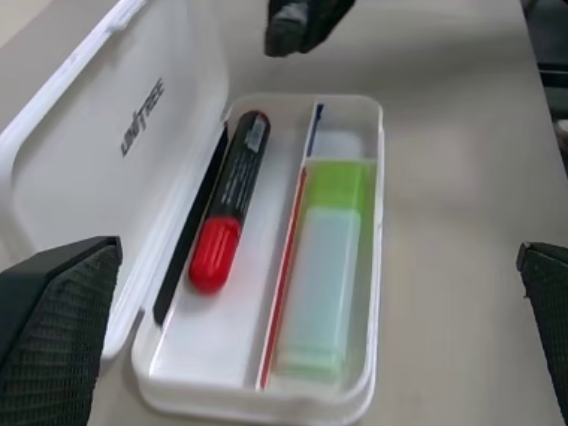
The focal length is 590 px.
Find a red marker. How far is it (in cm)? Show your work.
Location: (220, 232)
Endpoints: (212, 197), (248, 208)
Span in pixels = √((248 − 212)² + (208 − 197)²) = 38 px
Actual span ≈ 1.7 cm
Distance = focal length × actual span ÷ span in pixels = 590 × 1.7 ÷ 38 = 26.4 cm
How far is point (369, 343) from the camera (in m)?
0.21
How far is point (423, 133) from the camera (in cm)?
33.2
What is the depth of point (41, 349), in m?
0.07
